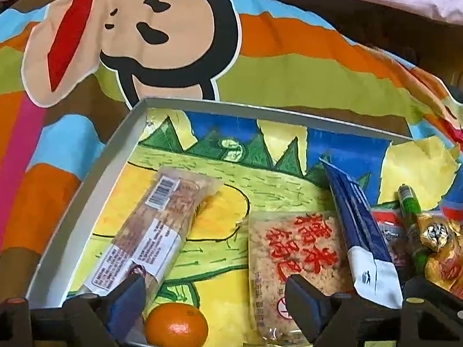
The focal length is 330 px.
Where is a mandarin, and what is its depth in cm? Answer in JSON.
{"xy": [176, 326], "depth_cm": 16.4}
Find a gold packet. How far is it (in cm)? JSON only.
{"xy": [455, 269], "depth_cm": 18.1}
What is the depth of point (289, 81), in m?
0.379
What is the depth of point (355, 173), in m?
0.318
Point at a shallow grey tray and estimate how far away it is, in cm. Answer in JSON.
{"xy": [87, 185], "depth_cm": 23.7}
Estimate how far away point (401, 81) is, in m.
0.443
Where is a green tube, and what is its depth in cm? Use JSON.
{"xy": [410, 211], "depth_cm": 25.0}
